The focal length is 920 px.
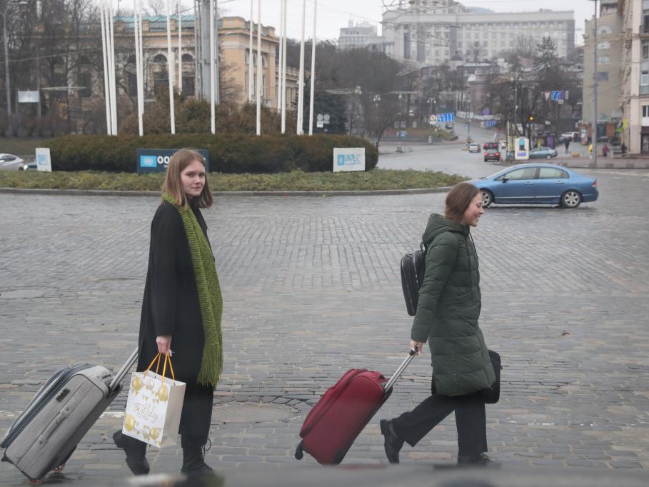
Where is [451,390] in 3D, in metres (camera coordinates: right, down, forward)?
(0.67, 0.77, 4.83)

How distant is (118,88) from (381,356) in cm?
7254

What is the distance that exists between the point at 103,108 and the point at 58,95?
7579 mm

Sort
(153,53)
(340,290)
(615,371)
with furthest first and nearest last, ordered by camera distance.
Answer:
(153,53) → (340,290) → (615,371)

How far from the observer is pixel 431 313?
487 cm

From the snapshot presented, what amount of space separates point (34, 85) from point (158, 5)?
12.0 meters

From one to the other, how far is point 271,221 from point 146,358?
15.7m

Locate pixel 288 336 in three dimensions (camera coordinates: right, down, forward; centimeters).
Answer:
(-33, 87, 854)

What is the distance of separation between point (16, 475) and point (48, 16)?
69863 mm

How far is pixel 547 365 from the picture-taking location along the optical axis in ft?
24.3

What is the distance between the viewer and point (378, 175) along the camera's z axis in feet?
115

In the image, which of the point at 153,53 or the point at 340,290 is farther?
the point at 153,53

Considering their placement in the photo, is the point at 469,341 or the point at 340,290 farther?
the point at 340,290

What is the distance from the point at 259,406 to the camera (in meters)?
6.20

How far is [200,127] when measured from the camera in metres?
39.1

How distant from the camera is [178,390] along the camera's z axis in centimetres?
440

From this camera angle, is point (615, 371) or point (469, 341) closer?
point (469, 341)

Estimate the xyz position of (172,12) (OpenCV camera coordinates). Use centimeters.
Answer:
(-1244, -1890, 7527)

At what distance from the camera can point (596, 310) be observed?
9.86 meters

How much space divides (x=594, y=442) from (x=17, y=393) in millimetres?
3914

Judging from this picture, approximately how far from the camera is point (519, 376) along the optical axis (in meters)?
7.07

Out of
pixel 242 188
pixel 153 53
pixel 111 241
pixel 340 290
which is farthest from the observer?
pixel 153 53

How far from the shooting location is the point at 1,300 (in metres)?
10.6
